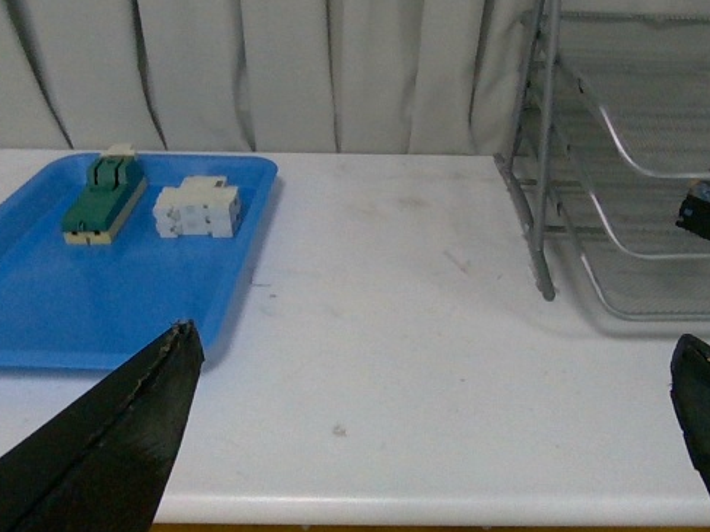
### In this picture, how far from the camera is the green-topped switch block at pixel (105,197), in mm? Roughly is fine.
597 mm

### Could you tell me the width of the green-topped switch block at pixel (105,197), in mm? Roughly is fine.
54 mm

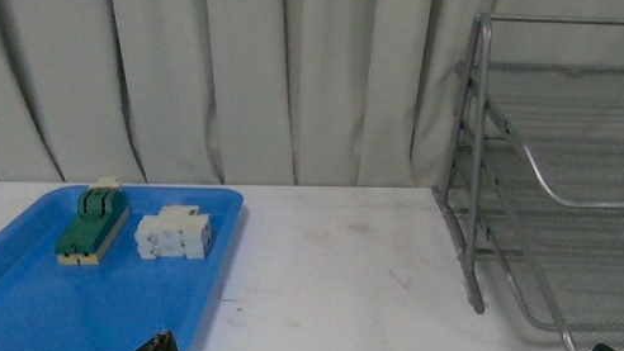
### In this picture, how far from the camera is the flat blue tray at pixel (37,300), in mm? Roughly is fine.
525 mm

### Could you tell me the width of the white terminal block at pixel (175,232), in mm? Roughly is fine.
84 mm

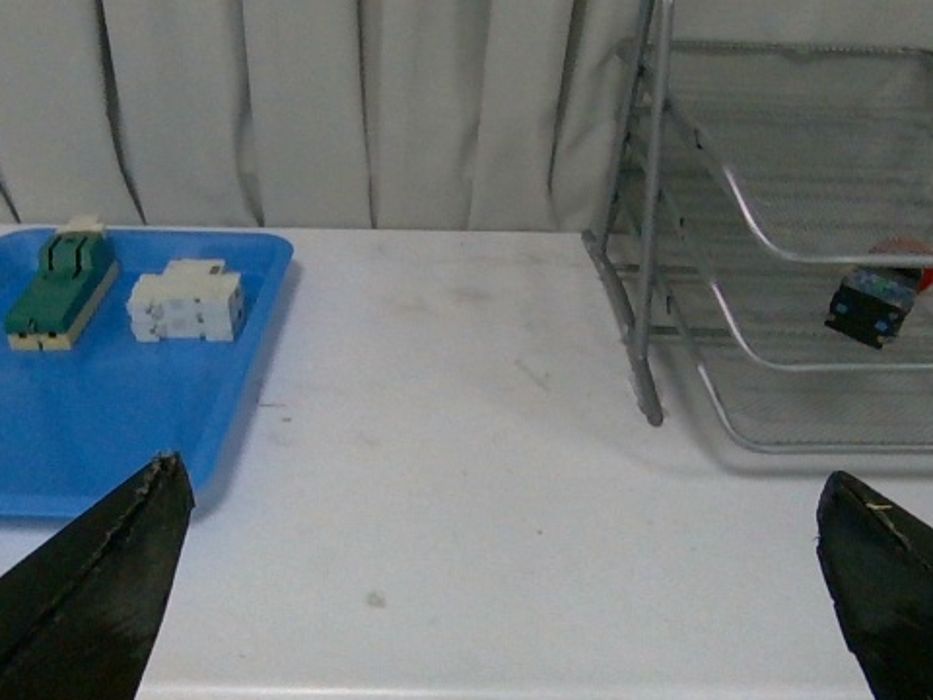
### In this picture, how far from the camera is the button at pixel (879,296), in mm? Roughly is fine.
490 mm

